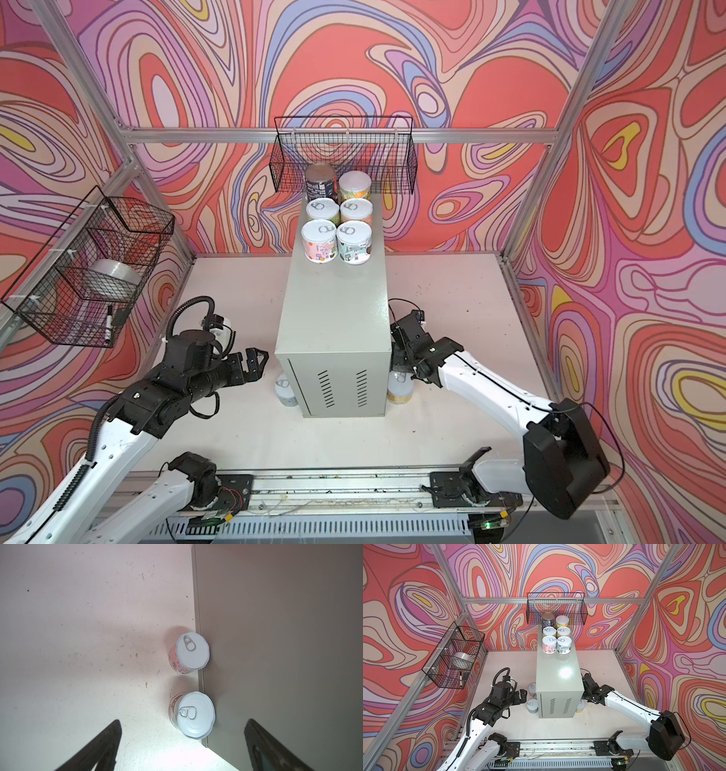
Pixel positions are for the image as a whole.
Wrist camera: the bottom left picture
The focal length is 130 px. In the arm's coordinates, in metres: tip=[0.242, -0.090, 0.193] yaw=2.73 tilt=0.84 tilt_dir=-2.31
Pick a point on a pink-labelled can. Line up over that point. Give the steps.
Pink-labelled can: at (192, 651)
Spot straight below the gripper: (150, 711)
Gap right in the picture ≈ 0.067 m
Gap up in the picture ≈ 0.108 m
Picture right, in the arm's axes = (cos(yaw), sin(yaw)) = (cos(2.73), sin(2.73)) = (-0.916, 0.400)
Picture up, in the arm's axes = (-sin(yaw), cos(yaw)) = (-0.400, -0.916)
Move = gap right × picture right + gap up × picture up = 0.067 × (-0.916, 0.400) + 0.108 × (-0.400, -0.916) = (-0.105, -0.072) m
Goal = tip + move = (0.242, -0.090) + (-0.105, -0.072) = (0.137, -0.162) m
Length of the move = √((-0.105)² + (-0.072)²) = 0.127 m
Lined up before the move (within 0.02 m)? 0.127 ≥ 0.02, so no
